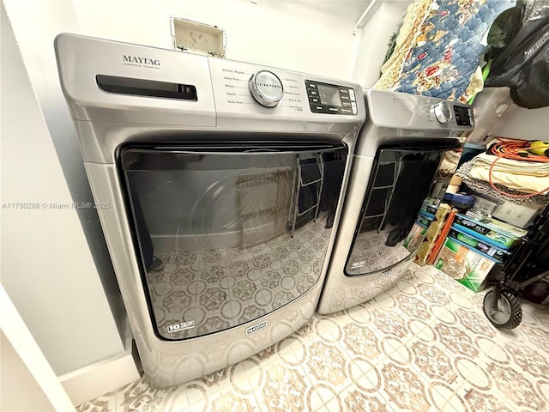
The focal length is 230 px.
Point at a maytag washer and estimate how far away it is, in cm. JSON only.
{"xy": [209, 194], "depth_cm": 54.7}
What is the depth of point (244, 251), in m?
0.67
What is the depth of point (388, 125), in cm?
70.6
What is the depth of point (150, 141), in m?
0.49
